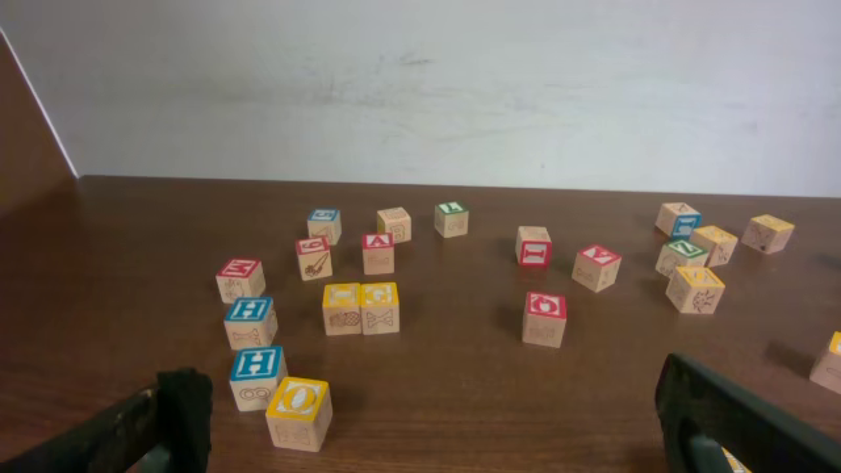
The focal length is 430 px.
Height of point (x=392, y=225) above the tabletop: 1 inch.
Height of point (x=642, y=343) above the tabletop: 0 inches.
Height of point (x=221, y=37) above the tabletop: 8 inches.
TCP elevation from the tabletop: 7 inches.
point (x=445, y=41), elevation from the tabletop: 8 inches.
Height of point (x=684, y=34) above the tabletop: 8 inches.
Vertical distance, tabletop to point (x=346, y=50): 7 inches.
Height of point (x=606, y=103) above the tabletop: 5 inches.
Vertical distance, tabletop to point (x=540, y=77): 6 inches.
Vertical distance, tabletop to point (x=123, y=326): 0 inches.
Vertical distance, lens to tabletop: 10 inches.
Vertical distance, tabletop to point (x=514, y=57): 7 inches.
